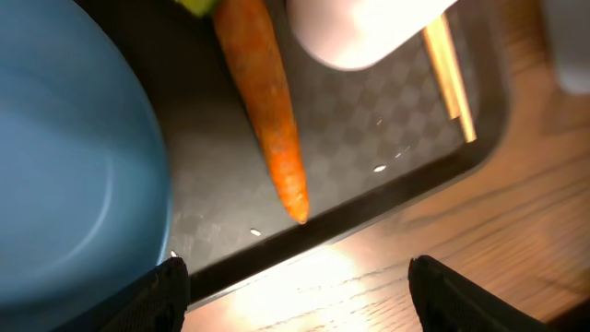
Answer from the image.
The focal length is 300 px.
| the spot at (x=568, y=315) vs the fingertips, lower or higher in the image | lower |
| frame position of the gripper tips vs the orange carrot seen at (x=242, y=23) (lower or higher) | lower |
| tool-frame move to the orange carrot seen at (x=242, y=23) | 0.026 metres to the left, 0.071 metres up, 0.088 metres forward |
